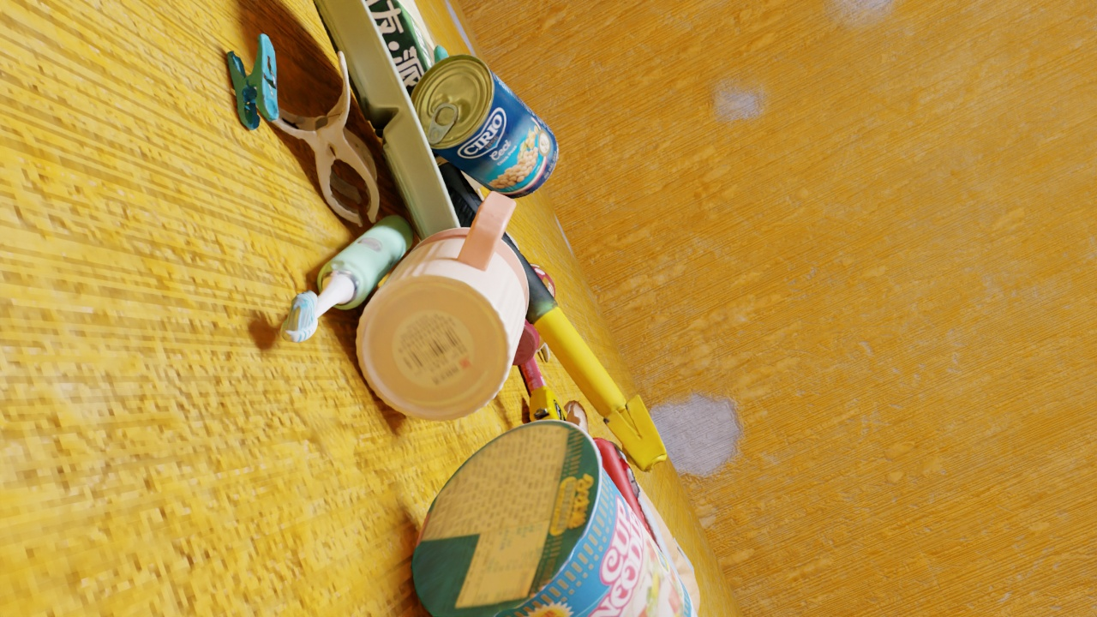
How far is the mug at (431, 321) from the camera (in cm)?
42.9
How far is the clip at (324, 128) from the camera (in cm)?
45.0
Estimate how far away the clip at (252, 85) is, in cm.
40.2
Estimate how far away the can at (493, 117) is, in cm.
62.5
